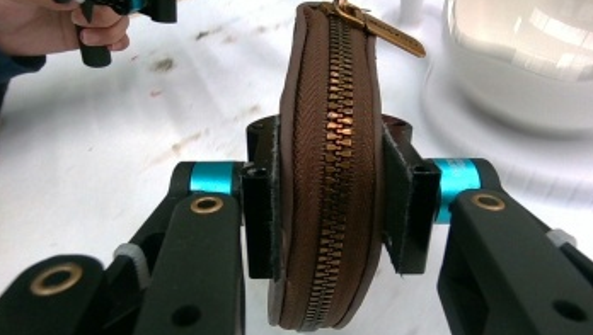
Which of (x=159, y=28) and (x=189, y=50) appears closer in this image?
(x=189, y=50)

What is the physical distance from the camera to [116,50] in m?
0.332

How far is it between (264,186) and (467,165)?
0.049m

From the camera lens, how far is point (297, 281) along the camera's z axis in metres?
0.097

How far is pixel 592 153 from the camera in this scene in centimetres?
19.7

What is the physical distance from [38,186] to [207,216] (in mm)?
280

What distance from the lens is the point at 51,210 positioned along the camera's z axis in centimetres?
26.0

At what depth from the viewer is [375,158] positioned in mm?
94

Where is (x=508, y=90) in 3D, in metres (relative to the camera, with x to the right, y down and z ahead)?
(0.106, -0.038, 0.184)

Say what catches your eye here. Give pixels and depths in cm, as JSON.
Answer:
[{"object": "pouch", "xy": [328, 158], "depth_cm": 9.1}]

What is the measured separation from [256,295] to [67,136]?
24.4 centimetres

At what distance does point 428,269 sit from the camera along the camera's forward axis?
0.181 meters

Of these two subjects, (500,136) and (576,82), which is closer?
(576,82)

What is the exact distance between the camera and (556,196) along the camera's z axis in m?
0.194

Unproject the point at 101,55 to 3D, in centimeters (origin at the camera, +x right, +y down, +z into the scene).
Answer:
(-17.3, -10.0, 32.6)

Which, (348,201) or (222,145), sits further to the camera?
(222,145)

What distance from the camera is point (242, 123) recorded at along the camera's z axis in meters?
0.293

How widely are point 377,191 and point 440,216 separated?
0.016m
